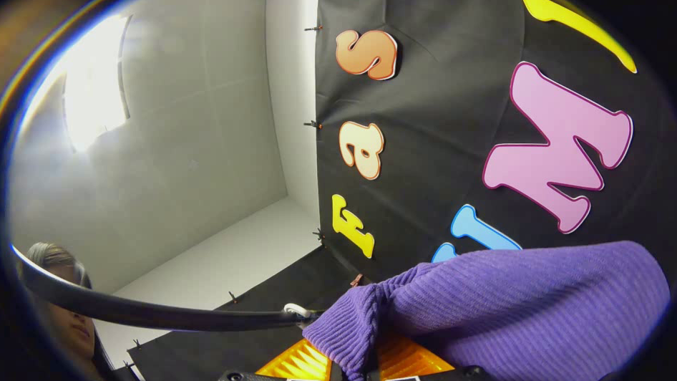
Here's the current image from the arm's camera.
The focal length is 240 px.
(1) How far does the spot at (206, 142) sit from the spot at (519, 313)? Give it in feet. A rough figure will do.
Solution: I'd say 7ft.
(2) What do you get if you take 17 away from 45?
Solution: Taking 17 away from 45 leaves 28.
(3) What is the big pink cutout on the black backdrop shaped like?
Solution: A capital letter M
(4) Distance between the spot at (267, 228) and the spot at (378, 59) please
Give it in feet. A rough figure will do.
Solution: It's about 7ft.
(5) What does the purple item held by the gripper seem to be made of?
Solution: Ribbed knit fabric
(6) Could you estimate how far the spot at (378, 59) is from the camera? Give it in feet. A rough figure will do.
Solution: Estimated at 2ft.
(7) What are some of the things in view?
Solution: Colorful letters, black backdrop, purple ribbed fabric, orange gripper fingers, part of a person, bright window
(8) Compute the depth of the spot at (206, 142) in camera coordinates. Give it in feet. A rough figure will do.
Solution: Looks like 6ft.
